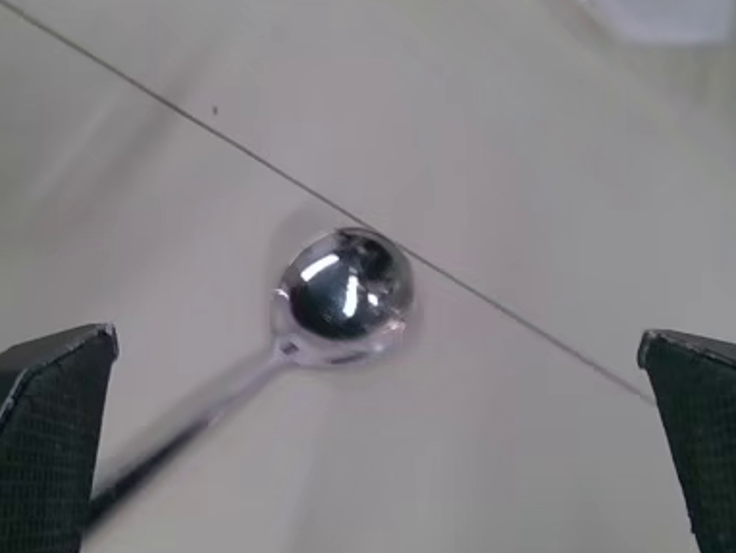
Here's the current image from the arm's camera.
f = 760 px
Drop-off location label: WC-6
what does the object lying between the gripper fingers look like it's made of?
It looks like polished metal.

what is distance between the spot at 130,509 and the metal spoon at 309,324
86 millimetres

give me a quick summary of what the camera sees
A shiny spoon lies bowl side up on a pale surface with a thin dark line running diagonally across it, between two dark gripper fingers.

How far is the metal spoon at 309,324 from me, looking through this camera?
250 millimetres

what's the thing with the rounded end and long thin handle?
a spoon, turned face down

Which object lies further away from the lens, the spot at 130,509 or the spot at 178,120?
The spot at 178,120

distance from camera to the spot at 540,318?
298 millimetres

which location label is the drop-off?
WC-6

